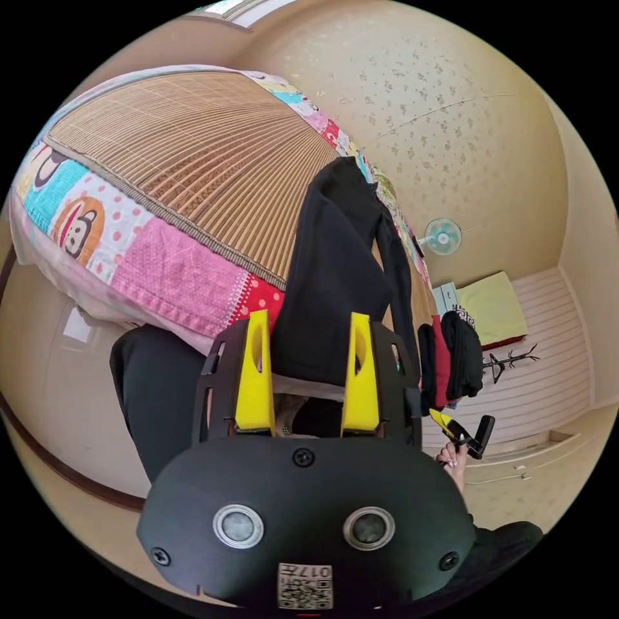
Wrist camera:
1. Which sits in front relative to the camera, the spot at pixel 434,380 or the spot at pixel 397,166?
the spot at pixel 434,380
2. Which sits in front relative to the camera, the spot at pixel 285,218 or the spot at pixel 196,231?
the spot at pixel 196,231
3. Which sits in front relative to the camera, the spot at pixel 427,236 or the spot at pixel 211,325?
the spot at pixel 211,325
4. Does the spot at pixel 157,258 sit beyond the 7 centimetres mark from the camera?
yes
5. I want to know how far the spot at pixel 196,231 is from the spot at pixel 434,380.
about 87.1 centimetres
